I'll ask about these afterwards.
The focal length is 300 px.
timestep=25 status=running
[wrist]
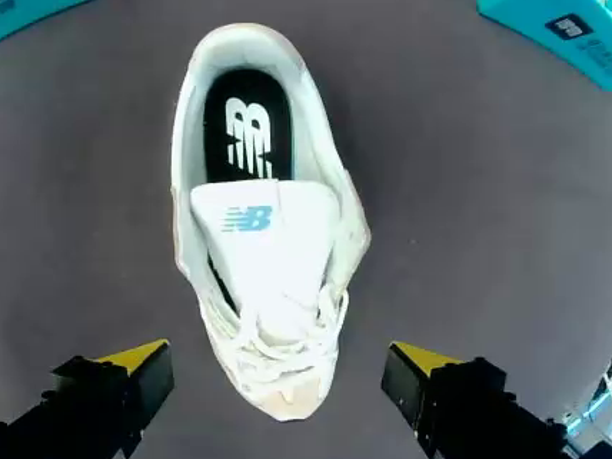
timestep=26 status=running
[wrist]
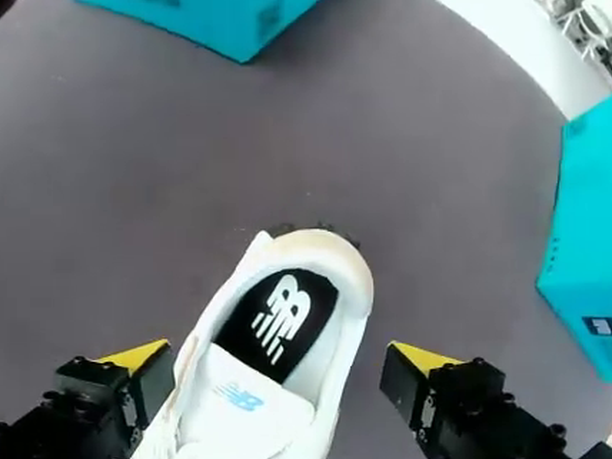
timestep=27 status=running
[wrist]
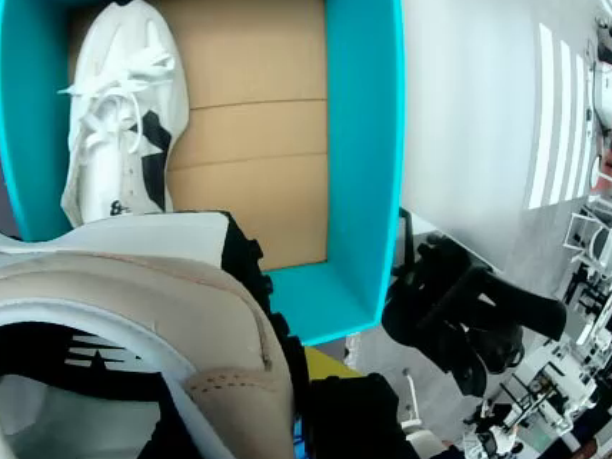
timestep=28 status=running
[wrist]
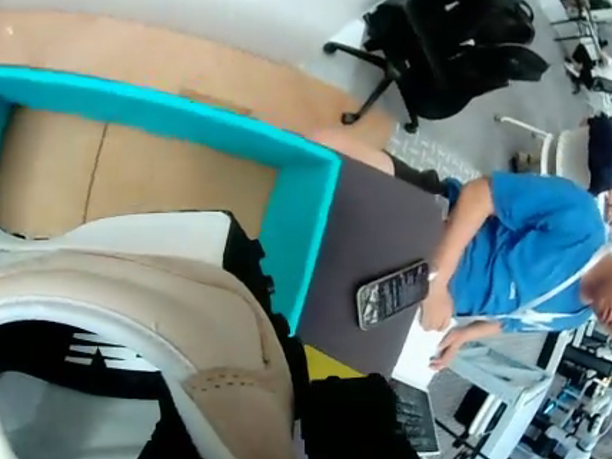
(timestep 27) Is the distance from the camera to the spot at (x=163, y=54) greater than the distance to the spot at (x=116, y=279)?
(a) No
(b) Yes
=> b
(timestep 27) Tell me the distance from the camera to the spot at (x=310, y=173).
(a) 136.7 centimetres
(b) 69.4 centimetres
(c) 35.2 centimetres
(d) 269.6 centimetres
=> c
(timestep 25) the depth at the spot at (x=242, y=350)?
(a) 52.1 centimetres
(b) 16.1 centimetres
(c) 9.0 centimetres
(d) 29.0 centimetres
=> b
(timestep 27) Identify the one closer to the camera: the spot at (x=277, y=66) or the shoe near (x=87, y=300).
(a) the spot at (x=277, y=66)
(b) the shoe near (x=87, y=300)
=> b
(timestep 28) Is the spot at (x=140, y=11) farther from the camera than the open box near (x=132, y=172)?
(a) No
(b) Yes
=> b
